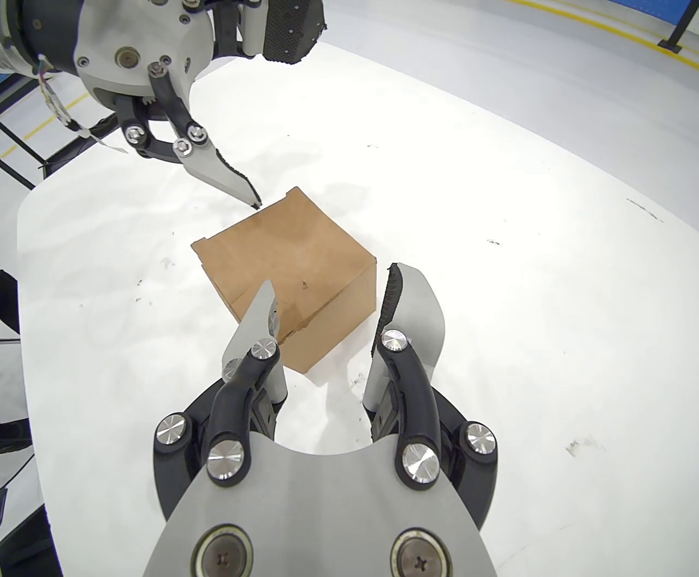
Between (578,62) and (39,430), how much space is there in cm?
237.4

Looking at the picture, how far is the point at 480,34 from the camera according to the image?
4.958 feet

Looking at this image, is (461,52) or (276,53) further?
(461,52)

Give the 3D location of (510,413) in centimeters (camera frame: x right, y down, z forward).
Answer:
(12.1, 8.8, 17.0)

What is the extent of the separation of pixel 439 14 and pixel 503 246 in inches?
95.19

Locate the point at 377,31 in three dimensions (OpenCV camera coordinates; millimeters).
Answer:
(325, -1714, 1709)

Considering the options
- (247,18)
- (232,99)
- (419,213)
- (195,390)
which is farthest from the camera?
(232,99)

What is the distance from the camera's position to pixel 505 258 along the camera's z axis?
21.8 centimetres

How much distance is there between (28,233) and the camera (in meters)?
0.364

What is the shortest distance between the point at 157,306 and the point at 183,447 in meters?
0.239

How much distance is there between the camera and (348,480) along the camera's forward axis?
5.6 centimetres

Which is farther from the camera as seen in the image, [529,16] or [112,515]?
[529,16]

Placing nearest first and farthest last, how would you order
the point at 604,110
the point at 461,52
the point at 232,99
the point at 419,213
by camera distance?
1. the point at 419,213
2. the point at 232,99
3. the point at 604,110
4. the point at 461,52

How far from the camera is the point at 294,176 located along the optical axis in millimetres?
307

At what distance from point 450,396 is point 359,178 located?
0.743ft

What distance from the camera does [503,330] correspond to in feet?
0.637

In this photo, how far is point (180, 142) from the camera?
0.142 m

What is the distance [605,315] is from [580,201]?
11.1 centimetres

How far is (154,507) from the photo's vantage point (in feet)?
0.603

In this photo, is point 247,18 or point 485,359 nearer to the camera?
point 247,18

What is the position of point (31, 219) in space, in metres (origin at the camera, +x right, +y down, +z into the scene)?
(-0.446, -0.094, 0.378)

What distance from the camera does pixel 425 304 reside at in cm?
8.5
